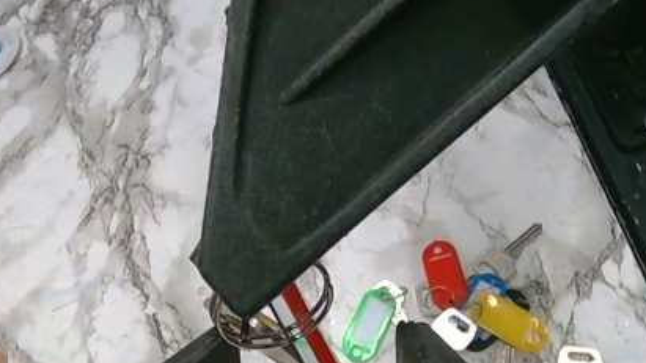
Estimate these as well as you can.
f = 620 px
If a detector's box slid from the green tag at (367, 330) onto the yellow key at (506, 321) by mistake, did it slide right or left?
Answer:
right
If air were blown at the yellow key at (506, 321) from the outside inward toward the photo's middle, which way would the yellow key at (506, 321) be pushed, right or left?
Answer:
left
